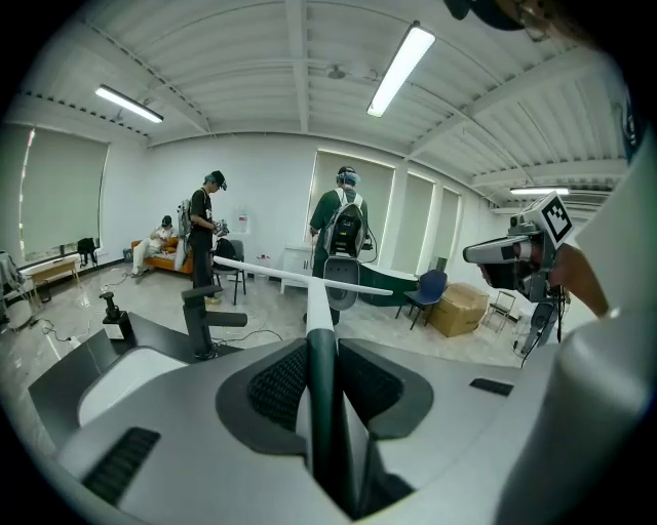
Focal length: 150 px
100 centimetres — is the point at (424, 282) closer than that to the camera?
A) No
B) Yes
A) No
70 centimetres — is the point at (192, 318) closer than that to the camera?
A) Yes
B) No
A) Yes
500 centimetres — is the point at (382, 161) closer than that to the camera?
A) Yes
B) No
A) Yes
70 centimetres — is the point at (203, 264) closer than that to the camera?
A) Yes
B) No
B) No
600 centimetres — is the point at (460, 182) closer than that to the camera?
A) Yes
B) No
A) Yes
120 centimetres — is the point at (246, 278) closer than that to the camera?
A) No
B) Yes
A) No
